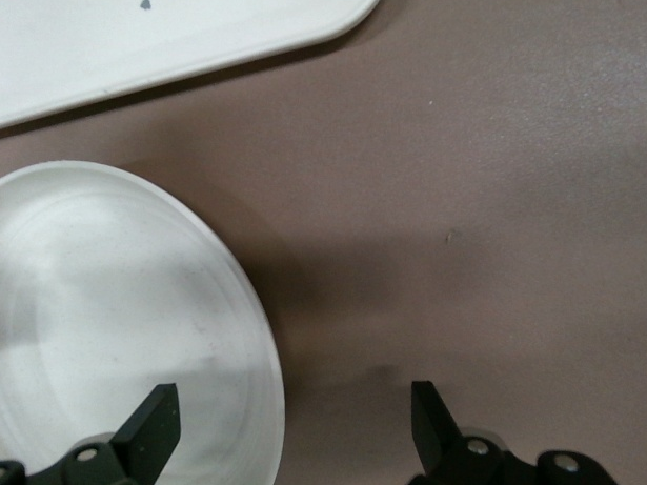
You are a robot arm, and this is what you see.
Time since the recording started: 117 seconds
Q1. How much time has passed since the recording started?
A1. 117 seconds

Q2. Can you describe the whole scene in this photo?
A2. A round white dish sits on a plain brownish surface, partly cut off at the left side. Part of a white object with a rounded corner shows at the top left. Two black gripper fingers reach in from the bottom, and soft shadows fall across the surface.

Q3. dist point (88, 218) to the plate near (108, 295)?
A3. Roughly 0.039 m

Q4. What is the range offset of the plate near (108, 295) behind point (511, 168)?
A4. Roughly 0.045 m

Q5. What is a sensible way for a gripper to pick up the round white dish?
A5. Grip it gently by the rim

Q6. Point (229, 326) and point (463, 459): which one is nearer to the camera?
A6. Point (463, 459)

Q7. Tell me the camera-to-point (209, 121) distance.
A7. Roughly 0.182 m

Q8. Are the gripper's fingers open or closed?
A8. Open

